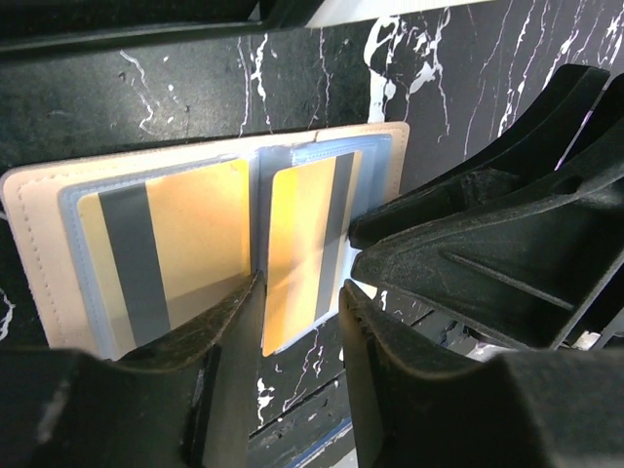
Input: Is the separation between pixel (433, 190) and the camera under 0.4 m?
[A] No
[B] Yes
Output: B
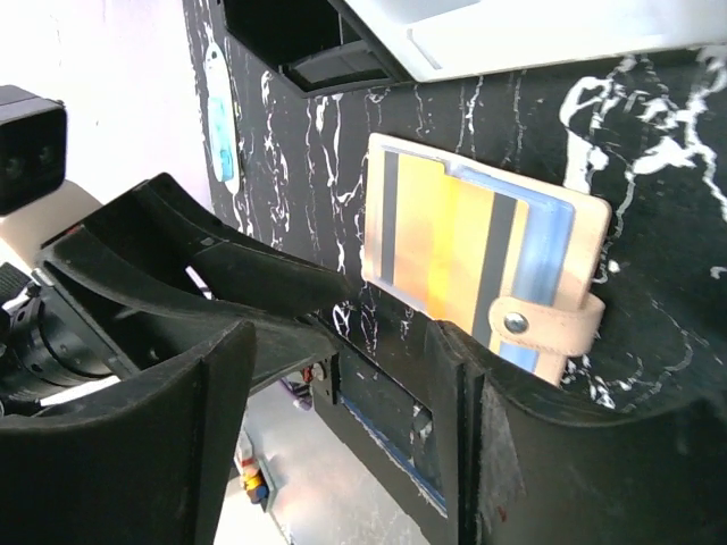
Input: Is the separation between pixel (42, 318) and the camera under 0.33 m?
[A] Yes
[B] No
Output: A
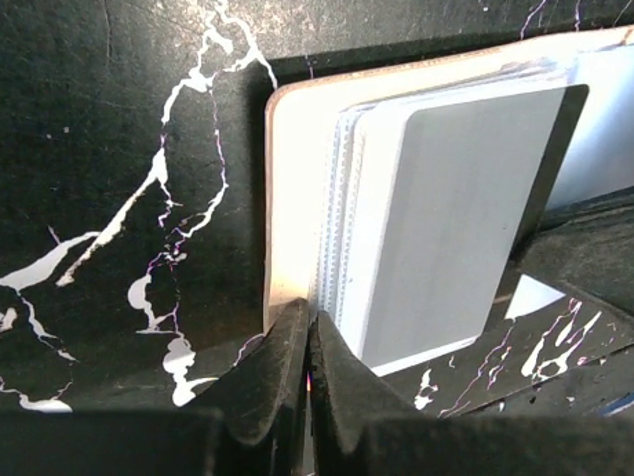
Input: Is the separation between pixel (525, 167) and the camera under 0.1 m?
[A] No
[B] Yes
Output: A
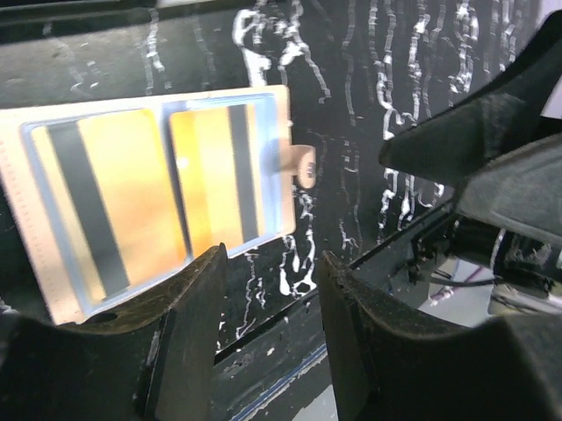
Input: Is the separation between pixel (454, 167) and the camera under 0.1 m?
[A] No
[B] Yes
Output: A
